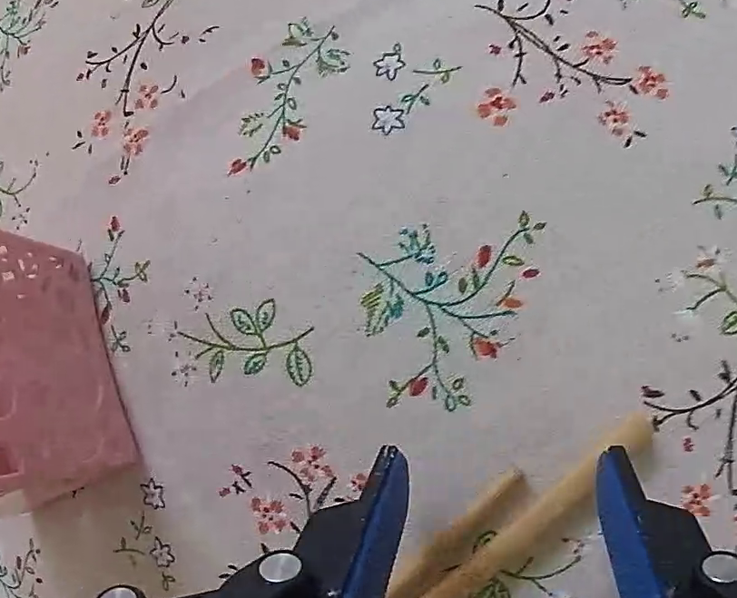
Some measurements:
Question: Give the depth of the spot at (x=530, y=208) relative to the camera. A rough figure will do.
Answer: 14cm.

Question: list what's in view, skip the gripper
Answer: pink perforated object, two tan sticks, floral cloth

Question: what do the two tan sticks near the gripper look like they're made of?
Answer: They look like they're made of wood.

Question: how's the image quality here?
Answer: a bit soft and grainy, dim but readable

